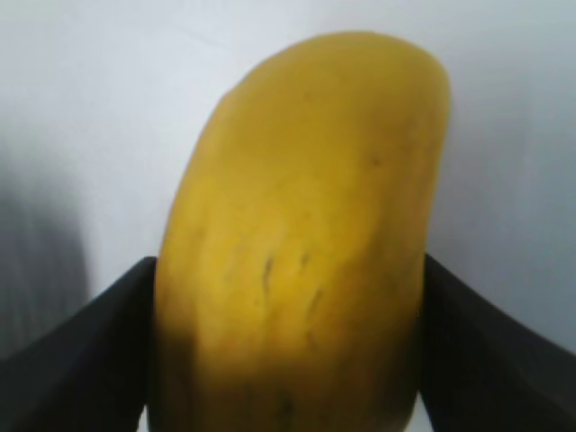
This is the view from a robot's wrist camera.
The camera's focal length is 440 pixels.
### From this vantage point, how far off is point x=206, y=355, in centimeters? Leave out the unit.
7.9

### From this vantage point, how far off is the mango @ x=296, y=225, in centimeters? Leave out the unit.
7.6

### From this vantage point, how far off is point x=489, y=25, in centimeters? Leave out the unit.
11.8

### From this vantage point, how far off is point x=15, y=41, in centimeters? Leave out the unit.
12.6

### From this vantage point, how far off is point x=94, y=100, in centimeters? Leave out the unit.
12.8

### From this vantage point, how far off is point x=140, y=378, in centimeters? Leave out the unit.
10.1

